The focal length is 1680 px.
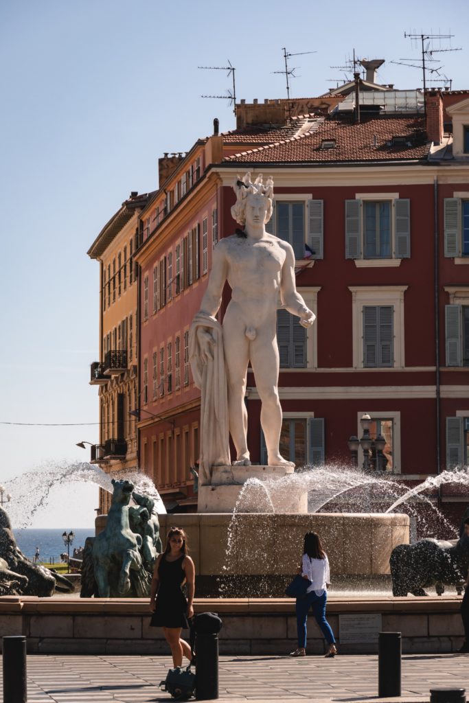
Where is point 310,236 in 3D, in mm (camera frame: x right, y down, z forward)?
(2232, -3368, 49281)

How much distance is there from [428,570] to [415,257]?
31868 millimetres

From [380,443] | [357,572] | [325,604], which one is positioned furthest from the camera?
[380,443]

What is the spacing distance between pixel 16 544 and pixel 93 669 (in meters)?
4.86

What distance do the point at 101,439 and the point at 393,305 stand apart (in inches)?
1284

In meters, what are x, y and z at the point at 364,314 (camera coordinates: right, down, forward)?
(3.81, -1.07, 49.12)

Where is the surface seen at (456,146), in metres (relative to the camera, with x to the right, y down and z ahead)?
(6.53, -6.03, 49.53)

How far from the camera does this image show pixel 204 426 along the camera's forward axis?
65.0ft

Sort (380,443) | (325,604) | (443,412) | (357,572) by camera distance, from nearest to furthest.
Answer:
(325,604), (357,572), (380,443), (443,412)

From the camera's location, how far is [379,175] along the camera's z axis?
4912 centimetres

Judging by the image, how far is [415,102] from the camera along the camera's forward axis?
190 ft

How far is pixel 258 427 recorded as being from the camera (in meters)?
46.5

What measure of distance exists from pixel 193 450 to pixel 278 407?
34642 mm

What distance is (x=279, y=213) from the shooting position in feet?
163

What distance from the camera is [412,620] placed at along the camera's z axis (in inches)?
612

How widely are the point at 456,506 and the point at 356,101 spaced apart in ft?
48.7

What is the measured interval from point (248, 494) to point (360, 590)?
1.66 metres

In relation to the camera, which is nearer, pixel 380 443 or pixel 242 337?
pixel 242 337

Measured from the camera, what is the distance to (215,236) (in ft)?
167

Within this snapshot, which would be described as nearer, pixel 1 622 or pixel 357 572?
pixel 1 622

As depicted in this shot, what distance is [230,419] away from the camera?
19.7m

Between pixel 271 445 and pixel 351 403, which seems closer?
pixel 271 445

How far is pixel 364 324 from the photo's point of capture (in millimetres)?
49000
